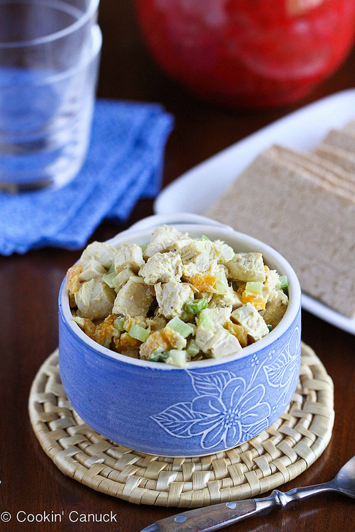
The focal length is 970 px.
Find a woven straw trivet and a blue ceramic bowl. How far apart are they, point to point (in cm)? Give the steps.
Woven straw trivet: at (183, 471), depth ~ 52.9 cm
Blue ceramic bowl: at (191, 390), depth ~ 49.0 cm
Offset across the image ~ 5.0 cm
Depth offset = 52.9 - 49.0 = 3.9 cm
Total distance = sqrt(offset across the image**2 + depth offset**2) = sqrt(5.0**2 + 3.9**2) = 6.3 cm
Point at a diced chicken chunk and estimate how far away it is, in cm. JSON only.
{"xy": [217, 342], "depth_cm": 48.7}
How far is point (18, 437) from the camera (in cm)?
56.9
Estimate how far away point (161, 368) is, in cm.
48.3
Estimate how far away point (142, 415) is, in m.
0.50
